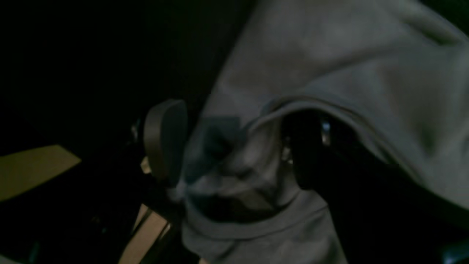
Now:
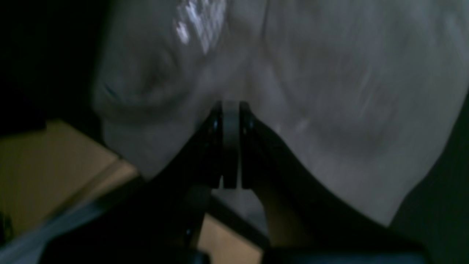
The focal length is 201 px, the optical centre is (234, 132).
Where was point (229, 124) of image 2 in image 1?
moved
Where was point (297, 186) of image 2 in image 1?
on the gripper
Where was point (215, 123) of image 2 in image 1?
on the gripper
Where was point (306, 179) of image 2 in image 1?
on the gripper
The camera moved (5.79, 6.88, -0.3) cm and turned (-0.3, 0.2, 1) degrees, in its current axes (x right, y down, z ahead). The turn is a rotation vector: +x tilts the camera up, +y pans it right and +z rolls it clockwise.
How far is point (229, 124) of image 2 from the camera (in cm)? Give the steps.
Match in image 1: it moved, so can't triangulate
Estimated depth ≈ 9.5 cm
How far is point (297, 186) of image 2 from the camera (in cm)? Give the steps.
Match in image 1: it moves with the camera, so can't triangulate
Estimated depth ≈ 6.1 cm
